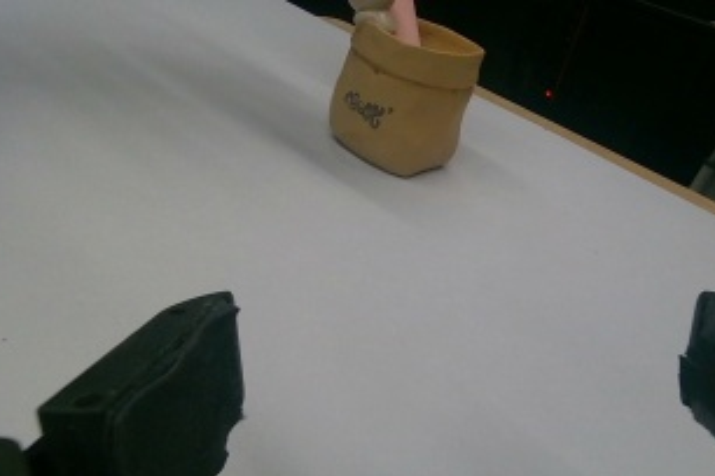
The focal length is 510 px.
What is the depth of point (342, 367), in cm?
18.3
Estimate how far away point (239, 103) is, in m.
0.346
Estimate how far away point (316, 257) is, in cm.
23.1
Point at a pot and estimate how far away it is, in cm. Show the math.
Position in the image: (403, 101)
Edges: (339, 77), (463, 113)
Size in pixels = √((463 - 339)² + (113 - 77)²) = 129 px
True size ≈ 7.8 cm
Depth = focal length · true size / size in pixels = 510 · 7.8 / 129 = 30.8 cm
